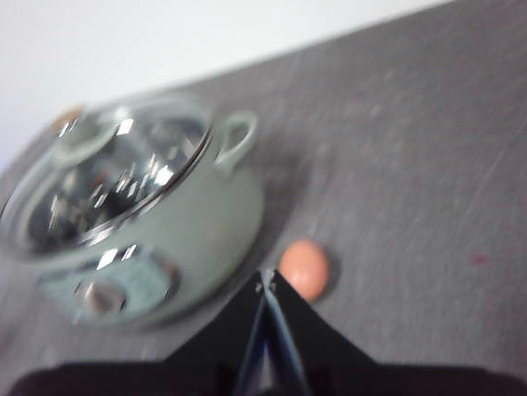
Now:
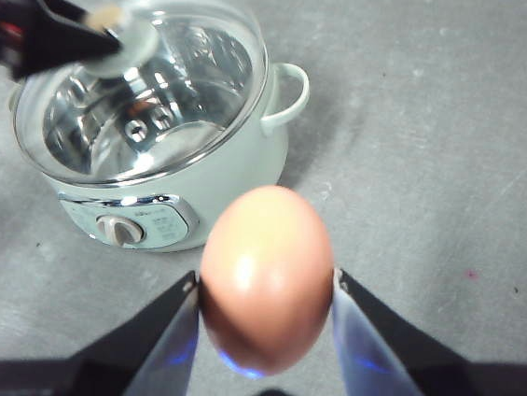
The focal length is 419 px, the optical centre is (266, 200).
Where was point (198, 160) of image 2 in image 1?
[156, 204]
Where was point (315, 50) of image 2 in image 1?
[280, 123]
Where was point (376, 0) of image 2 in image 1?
[325, 73]
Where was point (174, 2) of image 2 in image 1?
[134, 100]
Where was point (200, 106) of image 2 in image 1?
hidden
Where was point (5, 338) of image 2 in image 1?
out of view
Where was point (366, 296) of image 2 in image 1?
on the gripper
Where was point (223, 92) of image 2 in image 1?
hidden
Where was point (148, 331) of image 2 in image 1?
on the gripper
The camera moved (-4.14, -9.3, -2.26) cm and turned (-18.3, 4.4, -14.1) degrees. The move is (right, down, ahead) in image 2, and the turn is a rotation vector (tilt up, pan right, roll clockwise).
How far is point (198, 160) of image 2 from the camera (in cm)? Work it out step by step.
Same point in image 1: (156, 204)
Lens distortion: small
Corrected for the turn = (156, 204) rotated by (18.3, -4.4, 14.1) degrees = (133, 31)
Disparity in y = 31 - 160 = -129 px
Pixels from centre = 31 - 200 = -169 px
Depth = (focal length · move down - pixels from centre · move ahead) / disparity = (419 · (-9.3) - (-169) · (-2.26)) / (-129) = (-3896.7 - 381.94) / (-129) = -4278.64 / (-129) = 33.2 cm
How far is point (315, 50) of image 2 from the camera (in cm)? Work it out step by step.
Same point in image 1: (280, 123)
Lens distortion: small
Corrected for the turn = (280, 123) rotated by (18.3, -4.4, 14.1) degrees = (286, -25)
Disparity in y = -25 - 50 = -75 px
Pixels from centre = -25 - 200 = -225 px
Depth = (focal length · move down - pixels from centre · move ahead) / disparity = (419 · (-9.3) - (-225) · (-2.26)) / (-75) = (-3896.7 - 508.5) / (-75) = -4405.2 / (-75) = 58.7 cm
